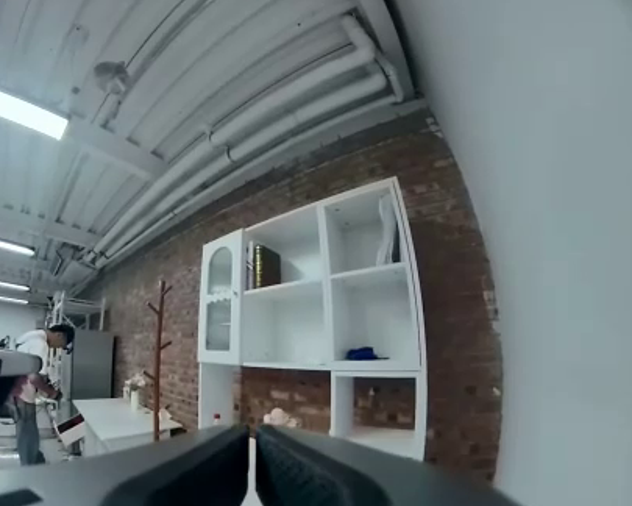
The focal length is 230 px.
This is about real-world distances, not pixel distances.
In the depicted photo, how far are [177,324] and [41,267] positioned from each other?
393.9cm

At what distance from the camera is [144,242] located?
2.367 metres

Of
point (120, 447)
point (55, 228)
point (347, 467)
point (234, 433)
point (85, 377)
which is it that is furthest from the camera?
point (55, 228)

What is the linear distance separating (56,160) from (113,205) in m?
0.862

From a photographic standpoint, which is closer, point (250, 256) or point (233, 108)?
point (250, 256)

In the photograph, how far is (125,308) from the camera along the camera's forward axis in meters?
2.178

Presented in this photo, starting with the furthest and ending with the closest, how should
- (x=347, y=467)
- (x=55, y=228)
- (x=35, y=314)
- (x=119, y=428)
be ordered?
(x=35, y=314)
(x=55, y=228)
(x=119, y=428)
(x=347, y=467)

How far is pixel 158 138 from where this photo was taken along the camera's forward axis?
162.1 centimetres

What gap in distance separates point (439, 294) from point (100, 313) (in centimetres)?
420.0

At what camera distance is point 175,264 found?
1.895 meters

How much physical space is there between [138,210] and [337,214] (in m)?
1.780

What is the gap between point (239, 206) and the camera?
172.5 centimetres

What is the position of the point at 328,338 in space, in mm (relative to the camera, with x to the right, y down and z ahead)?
(51, 287, 786)

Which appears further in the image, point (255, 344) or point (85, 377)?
point (85, 377)

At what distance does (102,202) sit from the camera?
2.072m

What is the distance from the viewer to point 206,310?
1069mm

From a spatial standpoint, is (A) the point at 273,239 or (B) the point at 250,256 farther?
(A) the point at 273,239

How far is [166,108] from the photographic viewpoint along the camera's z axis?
142.2 centimetres

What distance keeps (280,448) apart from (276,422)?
99.6cm

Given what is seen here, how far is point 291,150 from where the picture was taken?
5.402 ft

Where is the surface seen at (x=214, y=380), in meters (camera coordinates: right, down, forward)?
(-0.511, 0.660, 1.025)

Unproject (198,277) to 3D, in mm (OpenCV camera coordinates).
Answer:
(-902, 164, 1680)

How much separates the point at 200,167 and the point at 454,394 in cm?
203.4
